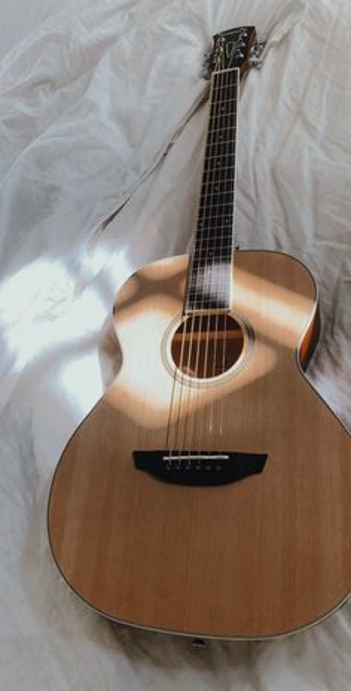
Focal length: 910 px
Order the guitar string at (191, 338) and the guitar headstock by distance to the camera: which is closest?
guitar string
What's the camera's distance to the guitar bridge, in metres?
1.1
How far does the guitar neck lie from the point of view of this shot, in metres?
1.4
